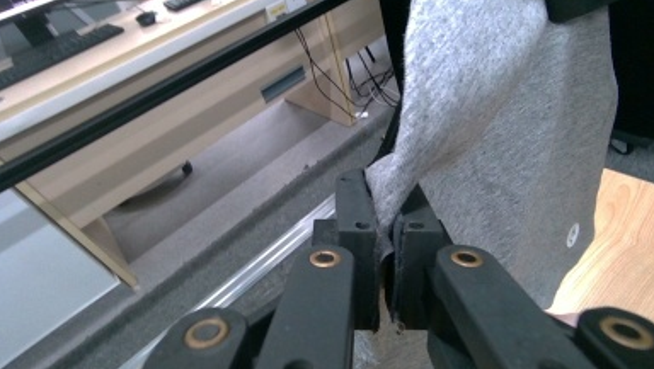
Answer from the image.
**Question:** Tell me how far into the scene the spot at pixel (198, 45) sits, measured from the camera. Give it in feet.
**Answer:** roughly 3.9 ft

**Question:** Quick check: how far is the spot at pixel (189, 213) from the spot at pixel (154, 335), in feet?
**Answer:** roughly 1.8 ft

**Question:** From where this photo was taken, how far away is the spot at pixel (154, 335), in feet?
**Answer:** roughly 4.0 ft

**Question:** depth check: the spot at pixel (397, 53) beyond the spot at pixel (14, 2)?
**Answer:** yes

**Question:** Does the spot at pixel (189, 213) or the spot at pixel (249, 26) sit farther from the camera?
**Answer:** the spot at pixel (189, 213)

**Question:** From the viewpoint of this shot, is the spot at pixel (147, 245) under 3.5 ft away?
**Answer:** no

